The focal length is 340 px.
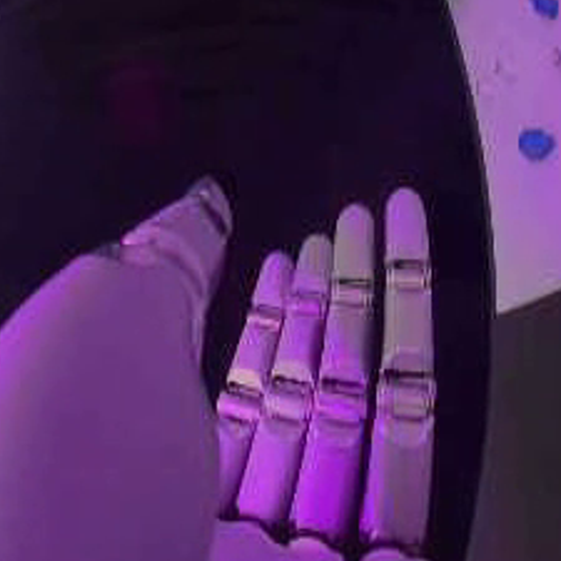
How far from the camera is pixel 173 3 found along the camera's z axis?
0.912 metres

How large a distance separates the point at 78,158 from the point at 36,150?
182 mm

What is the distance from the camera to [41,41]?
938mm

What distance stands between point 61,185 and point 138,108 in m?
0.274

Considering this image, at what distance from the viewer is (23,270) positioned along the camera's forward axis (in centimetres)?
72.1

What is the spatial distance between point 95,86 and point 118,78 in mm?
76

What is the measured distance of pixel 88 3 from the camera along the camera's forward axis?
3.135ft

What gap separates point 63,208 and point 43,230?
0.250 feet

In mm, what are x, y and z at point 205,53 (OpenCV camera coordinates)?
(-174, -503, 855)

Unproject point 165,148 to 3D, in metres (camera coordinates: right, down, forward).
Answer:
(-0.269, -0.267, 0.789)

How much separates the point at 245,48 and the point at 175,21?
249 millimetres

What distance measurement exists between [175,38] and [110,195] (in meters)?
0.433

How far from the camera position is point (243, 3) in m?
0.892

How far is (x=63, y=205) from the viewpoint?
76.6 centimetres

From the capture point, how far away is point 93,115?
82.8cm

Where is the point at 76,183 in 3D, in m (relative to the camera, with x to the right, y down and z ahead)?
(-0.527, -0.222, 0.780)

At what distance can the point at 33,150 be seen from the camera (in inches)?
32.12

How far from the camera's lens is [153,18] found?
90.3cm
